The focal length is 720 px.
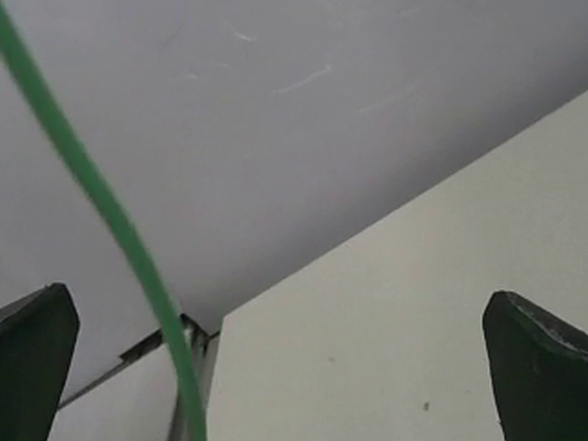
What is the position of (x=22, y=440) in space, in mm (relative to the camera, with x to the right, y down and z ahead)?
(-47, 38, 123)

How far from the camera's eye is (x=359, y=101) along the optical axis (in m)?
0.65

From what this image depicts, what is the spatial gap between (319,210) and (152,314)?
0.22m

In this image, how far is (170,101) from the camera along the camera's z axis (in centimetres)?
65.8

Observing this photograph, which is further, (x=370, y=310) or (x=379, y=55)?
(x=379, y=55)

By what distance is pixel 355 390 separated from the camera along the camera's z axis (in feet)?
1.68

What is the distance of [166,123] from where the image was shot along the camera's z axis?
2.193ft

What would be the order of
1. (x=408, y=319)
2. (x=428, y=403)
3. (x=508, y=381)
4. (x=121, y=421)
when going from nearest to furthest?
1. (x=508, y=381)
2. (x=428, y=403)
3. (x=408, y=319)
4. (x=121, y=421)

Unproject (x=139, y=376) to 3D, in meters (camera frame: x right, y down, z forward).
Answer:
(-0.165, 0.166, 0.763)

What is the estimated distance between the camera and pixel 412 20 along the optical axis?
61.5cm

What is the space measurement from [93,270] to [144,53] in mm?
244

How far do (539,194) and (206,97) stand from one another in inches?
12.02

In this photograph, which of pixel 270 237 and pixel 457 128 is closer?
pixel 457 128

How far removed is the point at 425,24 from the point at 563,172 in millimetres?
178

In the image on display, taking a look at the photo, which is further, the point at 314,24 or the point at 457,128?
the point at 457,128

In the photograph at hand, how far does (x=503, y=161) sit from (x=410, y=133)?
96 millimetres

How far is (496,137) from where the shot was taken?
665 mm

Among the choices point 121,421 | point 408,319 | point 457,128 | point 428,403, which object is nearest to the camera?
point 428,403

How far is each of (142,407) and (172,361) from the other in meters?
0.05

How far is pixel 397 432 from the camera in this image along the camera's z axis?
0.45 meters

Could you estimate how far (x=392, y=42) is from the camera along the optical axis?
62.6cm

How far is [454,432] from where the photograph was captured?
1.381 feet

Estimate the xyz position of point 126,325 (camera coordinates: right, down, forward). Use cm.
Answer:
(-18.4, 11.5, 78.7)
